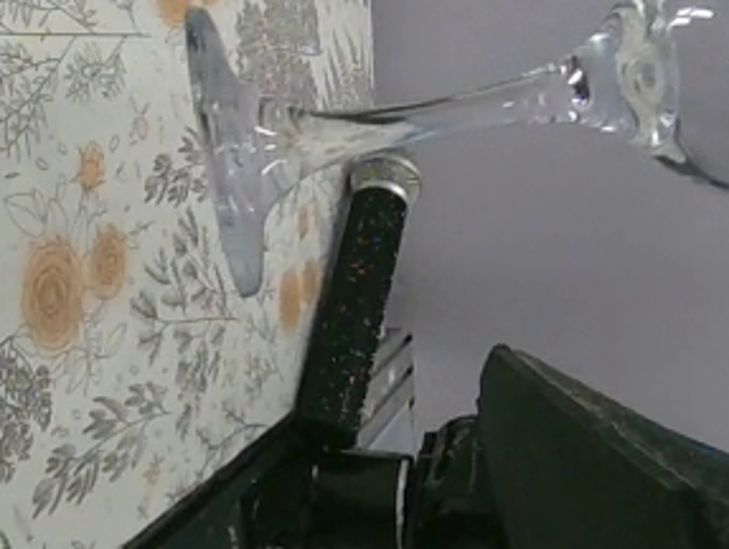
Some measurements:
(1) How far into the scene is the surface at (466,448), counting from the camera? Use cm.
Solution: 57.6cm
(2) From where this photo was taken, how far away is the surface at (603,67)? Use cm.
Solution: 23.7cm
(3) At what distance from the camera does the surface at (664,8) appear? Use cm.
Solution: 23.4cm
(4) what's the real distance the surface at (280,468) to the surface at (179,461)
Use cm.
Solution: 12.9cm
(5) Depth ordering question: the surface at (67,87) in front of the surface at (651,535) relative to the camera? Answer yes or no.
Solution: no
